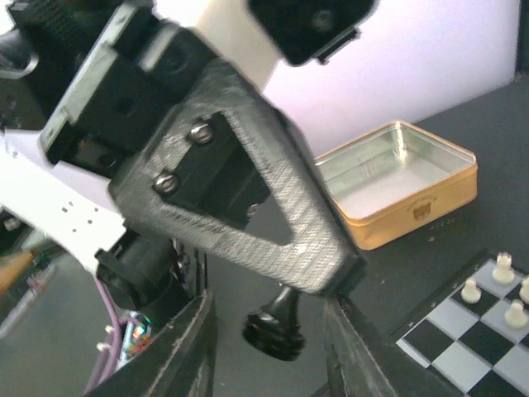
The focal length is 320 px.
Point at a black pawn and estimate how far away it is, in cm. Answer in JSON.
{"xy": [270, 330], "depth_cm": 9.0}
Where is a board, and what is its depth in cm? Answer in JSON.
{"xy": [464, 342], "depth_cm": 28.5}
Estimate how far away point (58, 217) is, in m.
0.36
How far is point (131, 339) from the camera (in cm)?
45.1
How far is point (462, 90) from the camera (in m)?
0.69
